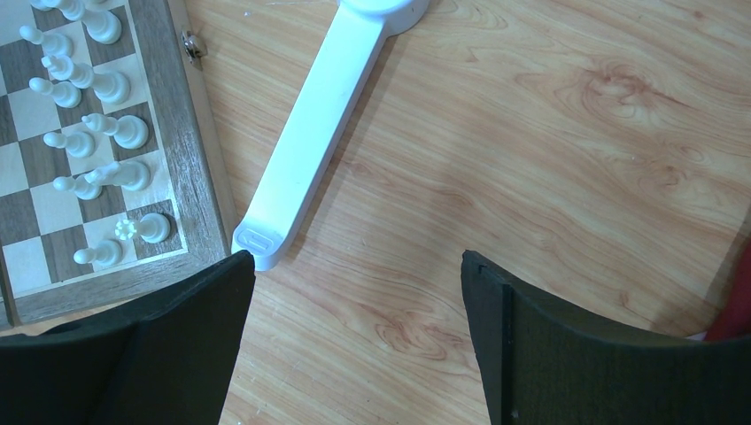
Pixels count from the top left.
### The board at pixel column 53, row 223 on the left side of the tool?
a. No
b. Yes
b.

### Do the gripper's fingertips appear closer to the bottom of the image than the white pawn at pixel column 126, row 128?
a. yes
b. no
a.

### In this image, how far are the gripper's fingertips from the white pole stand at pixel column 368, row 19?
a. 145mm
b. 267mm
a.

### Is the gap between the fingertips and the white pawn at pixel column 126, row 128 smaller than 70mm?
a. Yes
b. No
b.

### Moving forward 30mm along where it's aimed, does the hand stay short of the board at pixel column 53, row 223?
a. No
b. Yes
b.

